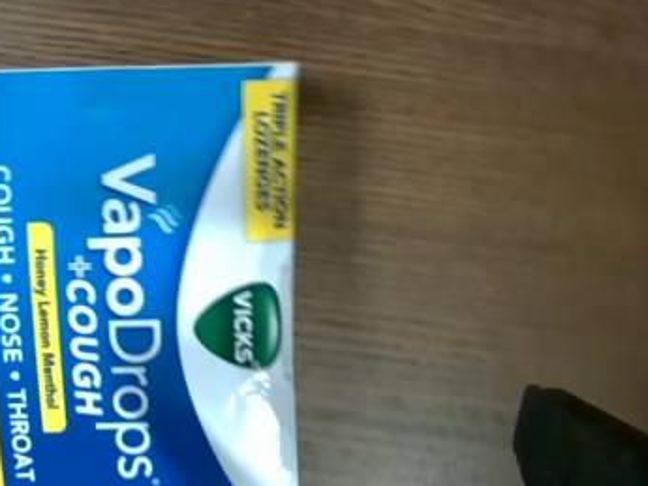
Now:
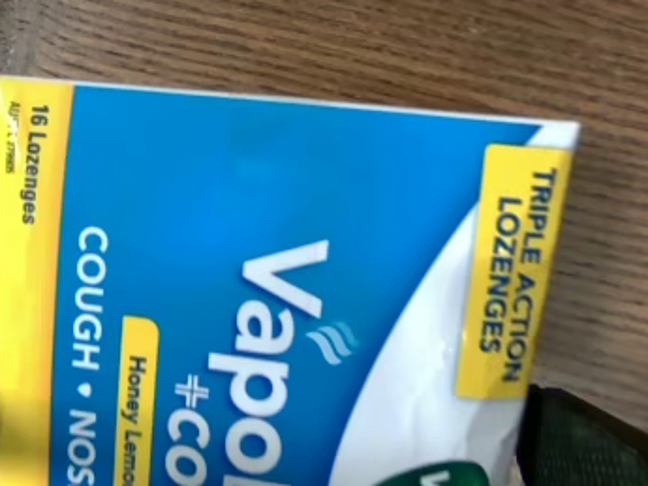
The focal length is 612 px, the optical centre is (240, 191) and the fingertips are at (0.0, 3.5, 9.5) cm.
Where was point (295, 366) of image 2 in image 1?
[144, 238]
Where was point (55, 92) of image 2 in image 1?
out of view
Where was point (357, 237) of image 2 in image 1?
[169, 148]
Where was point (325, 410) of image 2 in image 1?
[168, 264]
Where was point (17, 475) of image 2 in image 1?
out of view
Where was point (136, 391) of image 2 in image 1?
[42, 273]
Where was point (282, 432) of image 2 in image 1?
[143, 283]
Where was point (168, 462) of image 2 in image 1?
[70, 319]
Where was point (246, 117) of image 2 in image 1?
[90, 82]
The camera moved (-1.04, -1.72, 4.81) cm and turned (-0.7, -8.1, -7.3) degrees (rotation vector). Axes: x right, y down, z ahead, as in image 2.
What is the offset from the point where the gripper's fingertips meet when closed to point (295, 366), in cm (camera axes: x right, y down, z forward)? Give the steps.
In image 1: (144, 238)
Lens distortion: small
Corrected for the turn = (144, 238) rotated by (0.7, 8.1, 7.3) degrees = (226, 223)
Parallax in y = 223 - 366 = -143 px
Pixels from centre = 223 - 191 = 32 px
Depth = (focal length * move down - pixels from centre * move ahead) / parallax = (612 * (-1.72) - 32 * 4.81) / (-143) = (-1052.64 - 153.92) / (-143) = -1206.56 / (-143) = 8.4 cm
Right of the camera = (x - centre x) * depth / focal length = (295 - 240) * 8.4 / 612 = 0.8 cm
Down from the camera = (y - centre y) * depth / focal length = (366 - 191) * 8.4 / 612 = 2.4 cm
From the fingertips = (right, down, depth) - fingertips = (0.8, 2.4, 8.4) - (0.0, 3.5, 9.5) = (0.8, -1.1, -1.1) cm
Is that point where the fingertips would close? maybe
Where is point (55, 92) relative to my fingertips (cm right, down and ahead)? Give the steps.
In image 1: out of view, so can't triangulate
Estimated depth: about 8.5 cm
Right of the camera = (x - centre x) * depth / focal length = (55 - 240) * 8.5 / 612 = -2.6 cm
Down from the camera = (y - centre y) * depth / focal length = (92 - 191) * 8.5 / 612 = -1.4 cm
From the fingertips = (right, down, depth) - fingertips = (-2.6, -1.4, 8.5) - (0.0, 3.5, 9.5) = (-2.6, -4.9, -1.0) cm
Is that point where the fingertips would close? no
